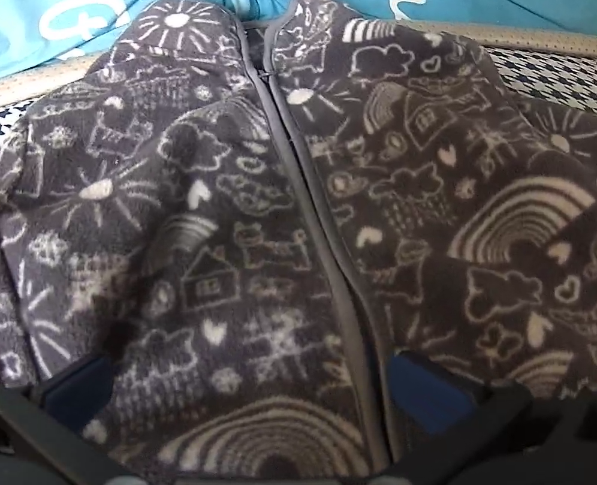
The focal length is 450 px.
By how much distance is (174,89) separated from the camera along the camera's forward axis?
23.2 cm

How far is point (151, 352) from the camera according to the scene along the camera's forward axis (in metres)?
0.164

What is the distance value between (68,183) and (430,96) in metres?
0.212

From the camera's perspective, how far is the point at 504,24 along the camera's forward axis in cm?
37.5

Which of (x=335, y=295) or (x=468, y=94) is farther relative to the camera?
(x=468, y=94)

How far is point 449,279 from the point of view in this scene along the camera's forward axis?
0.585 ft

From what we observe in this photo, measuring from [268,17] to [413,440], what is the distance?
324 mm

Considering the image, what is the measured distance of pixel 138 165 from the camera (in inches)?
7.38

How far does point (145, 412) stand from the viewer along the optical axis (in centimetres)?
14.7

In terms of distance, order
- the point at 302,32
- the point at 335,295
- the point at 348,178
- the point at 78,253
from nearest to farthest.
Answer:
the point at 78,253, the point at 335,295, the point at 348,178, the point at 302,32

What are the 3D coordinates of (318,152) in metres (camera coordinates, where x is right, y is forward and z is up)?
(0.011, 0.230, 0.047)

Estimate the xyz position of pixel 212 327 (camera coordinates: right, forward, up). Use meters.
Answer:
(-0.033, 0.170, -0.033)

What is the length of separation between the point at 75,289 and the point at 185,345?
0.048m

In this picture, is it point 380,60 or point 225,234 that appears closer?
point 225,234

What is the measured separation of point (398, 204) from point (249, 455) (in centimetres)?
13.5

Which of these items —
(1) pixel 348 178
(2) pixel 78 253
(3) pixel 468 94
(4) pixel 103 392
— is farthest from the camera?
(3) pixel 468 94

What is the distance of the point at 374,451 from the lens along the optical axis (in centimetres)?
13.7

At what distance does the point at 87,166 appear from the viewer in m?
0.188

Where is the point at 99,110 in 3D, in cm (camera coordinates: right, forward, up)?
(-10.2, 20.7, 6.9)

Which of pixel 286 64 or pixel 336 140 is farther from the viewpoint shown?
pixel 286 64

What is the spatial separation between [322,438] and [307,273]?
7.5 cm

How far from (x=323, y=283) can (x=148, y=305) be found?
74 millimetres

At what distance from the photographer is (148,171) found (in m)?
0.185
